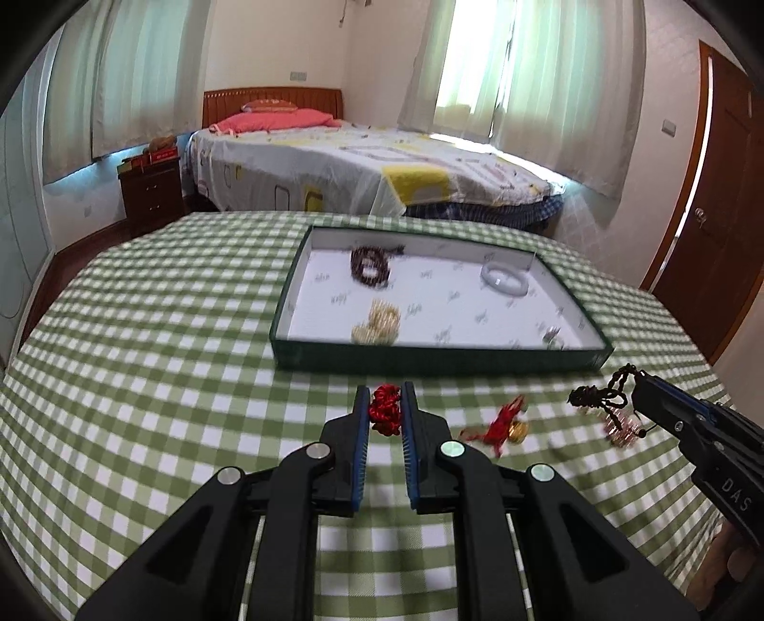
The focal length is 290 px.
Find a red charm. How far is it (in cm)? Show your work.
Pixel: (383, 408)
Endpoints: (385, 384), (385, 435)
Size in pixels = 435 - 384 = 51 px
Actual size ≈ 2.2 cm
Depth = focal length * actual size / size in pixels = 290 * 2.2 / 51 = 12.5 cm
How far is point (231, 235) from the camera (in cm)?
38.5
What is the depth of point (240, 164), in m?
0.944
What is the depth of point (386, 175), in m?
0.538
